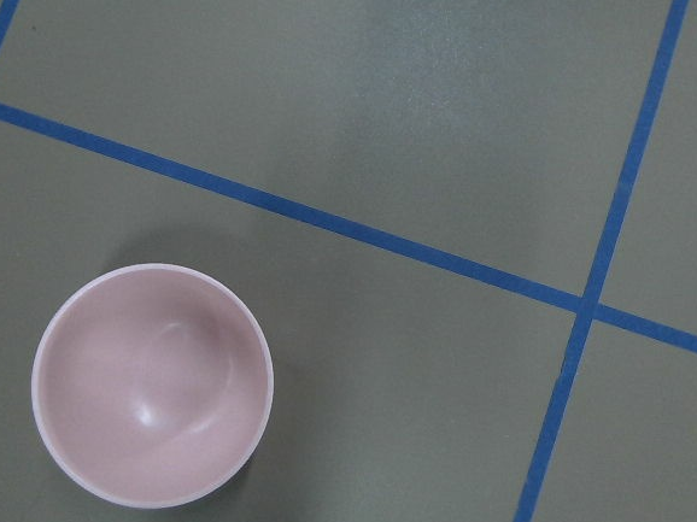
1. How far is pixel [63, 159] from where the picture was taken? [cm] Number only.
34.1
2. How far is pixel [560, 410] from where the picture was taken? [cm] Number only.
34.0
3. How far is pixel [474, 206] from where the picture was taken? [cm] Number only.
34.6
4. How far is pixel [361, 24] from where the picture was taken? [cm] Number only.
35.1
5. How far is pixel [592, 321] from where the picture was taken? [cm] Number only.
34.4
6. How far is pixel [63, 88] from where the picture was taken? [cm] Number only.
34.3
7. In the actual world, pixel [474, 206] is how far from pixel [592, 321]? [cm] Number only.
10.0
